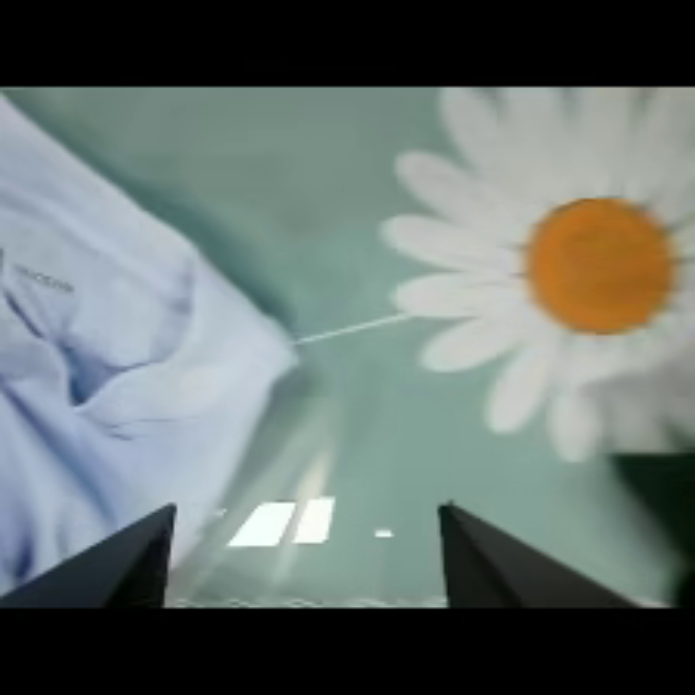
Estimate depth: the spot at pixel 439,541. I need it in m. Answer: The depth is 0.250 m.
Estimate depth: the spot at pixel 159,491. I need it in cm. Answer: 29.6 cm or so.
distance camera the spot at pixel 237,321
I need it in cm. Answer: Looks like 24.9 cm.
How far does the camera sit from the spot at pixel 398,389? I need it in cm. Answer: Estimated at 23.2 cm.
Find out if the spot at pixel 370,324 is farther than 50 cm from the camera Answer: no
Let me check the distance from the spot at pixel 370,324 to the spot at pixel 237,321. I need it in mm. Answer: Roughly 50 mm in a straight line.
